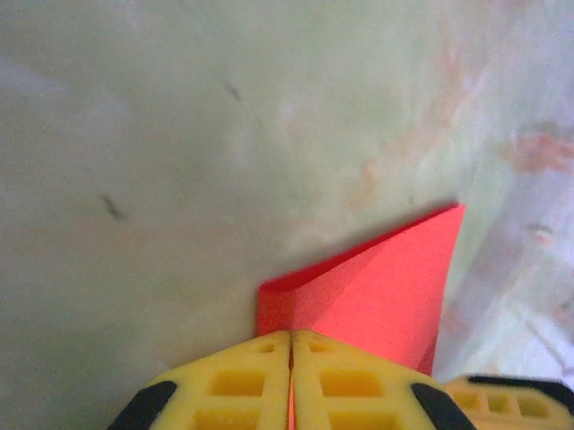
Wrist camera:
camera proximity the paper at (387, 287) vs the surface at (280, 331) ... The surface at (280, 331)
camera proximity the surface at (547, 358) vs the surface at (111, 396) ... The surface at (111, 396)
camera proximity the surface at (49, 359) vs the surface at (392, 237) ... The surface at (49, 359)
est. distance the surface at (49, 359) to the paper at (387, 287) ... 10 centimetres
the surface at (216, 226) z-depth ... 7 centimetres
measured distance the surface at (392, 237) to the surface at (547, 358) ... 42 centimetres
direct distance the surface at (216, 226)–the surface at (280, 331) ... 3 centimetres
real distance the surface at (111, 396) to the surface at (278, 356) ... 3 centimetres
